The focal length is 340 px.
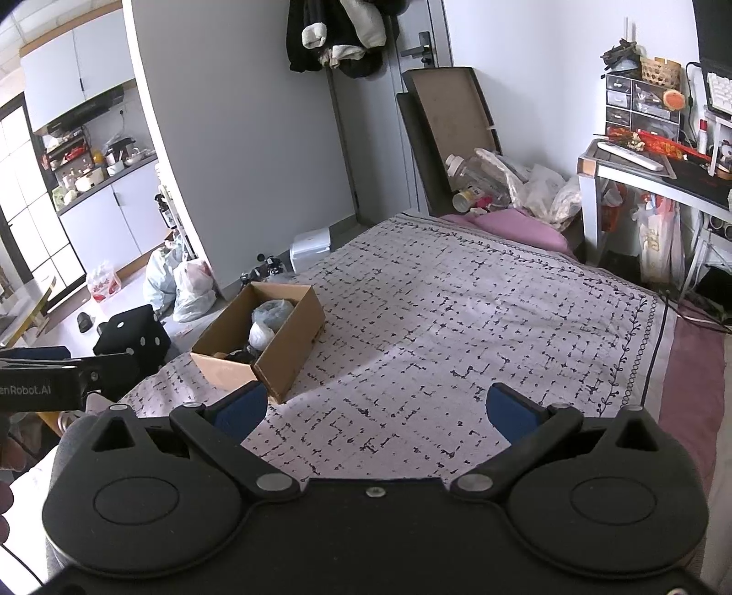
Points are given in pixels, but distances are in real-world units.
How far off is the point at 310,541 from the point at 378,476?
38.8cm

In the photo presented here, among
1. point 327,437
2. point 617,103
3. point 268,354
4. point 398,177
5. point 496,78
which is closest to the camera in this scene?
point 327,437

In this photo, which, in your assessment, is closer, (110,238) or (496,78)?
(496,78)

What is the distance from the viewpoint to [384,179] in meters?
1.691

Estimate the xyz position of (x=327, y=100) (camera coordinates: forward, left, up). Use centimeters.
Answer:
(157.4, 25.5, 106.3)

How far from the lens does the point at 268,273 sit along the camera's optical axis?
5.218 ft

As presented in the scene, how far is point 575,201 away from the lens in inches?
29.13

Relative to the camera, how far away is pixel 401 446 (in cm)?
41.5

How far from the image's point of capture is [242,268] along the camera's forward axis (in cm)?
164.0

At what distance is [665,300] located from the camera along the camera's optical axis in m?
0.487

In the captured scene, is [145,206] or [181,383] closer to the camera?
[181,383]

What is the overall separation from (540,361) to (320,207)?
1590mm

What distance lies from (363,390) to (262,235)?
136.4cm

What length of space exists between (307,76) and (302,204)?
0.693 metres

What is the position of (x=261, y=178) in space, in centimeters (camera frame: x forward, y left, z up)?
(152.5, 55.2, 59.9)

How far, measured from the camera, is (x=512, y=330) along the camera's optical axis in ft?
1.743

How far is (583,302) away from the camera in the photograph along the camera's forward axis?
545mm

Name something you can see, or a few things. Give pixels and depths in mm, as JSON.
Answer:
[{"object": "patterned bedspread", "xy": [458, 311], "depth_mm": 605}, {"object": "grey plastic bag", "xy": [271, 311], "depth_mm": 596}, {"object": "open cardboard box", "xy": [292, 356], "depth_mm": 542}]
